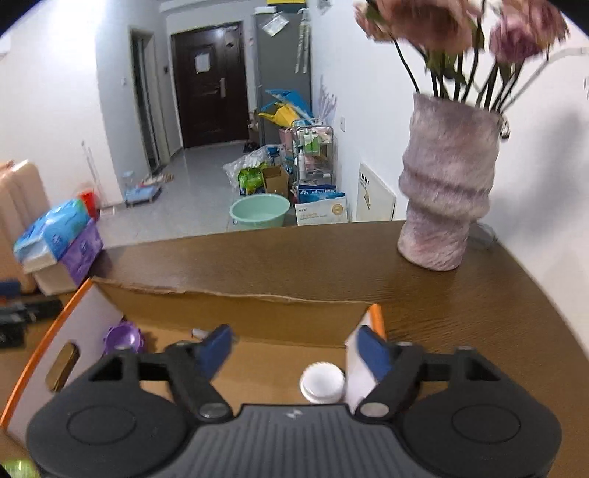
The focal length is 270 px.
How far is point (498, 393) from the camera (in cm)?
5.2
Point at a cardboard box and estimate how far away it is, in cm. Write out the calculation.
Position in the image: (275, 176)
Endpoints: (264, 182), (288, 182)
Size in pixels = 288 - 264 = 24 px
Actual size: about 19.1 cm
Distance from the camera = focal length * actual size / size in pixels = 270 * 19.1 / 24 = 214.9 cm
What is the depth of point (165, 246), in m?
0.441
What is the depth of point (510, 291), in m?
0.322
